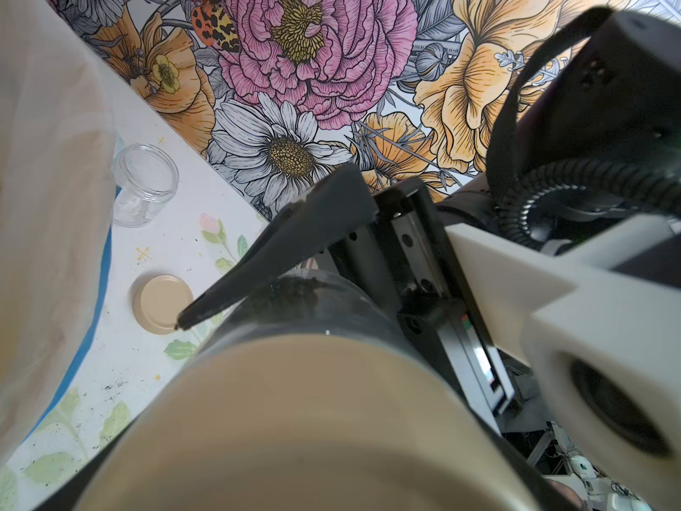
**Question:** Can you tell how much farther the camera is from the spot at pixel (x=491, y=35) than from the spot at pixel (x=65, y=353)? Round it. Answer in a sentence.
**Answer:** Seen from the camera, the spot at pixel (x=491, y=35) lies further off than the spot at pixel (x=65, y=353) by about 14 inches.

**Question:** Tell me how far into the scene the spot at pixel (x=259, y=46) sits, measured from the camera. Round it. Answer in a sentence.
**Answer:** The depth at the spot at pixel (x=259, y=46) is 20 inches.

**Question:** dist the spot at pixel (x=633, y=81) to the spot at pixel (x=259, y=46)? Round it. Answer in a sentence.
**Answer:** The segment joining the spot at pixel (x=633, y=81) and the spot at pixel (x=259, y=46) has a length of 22 inches.

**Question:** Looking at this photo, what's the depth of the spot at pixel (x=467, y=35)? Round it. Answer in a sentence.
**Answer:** Relative to the camera, the spot at pixel (x=467, y=35) sits at a depth of 18 inches.

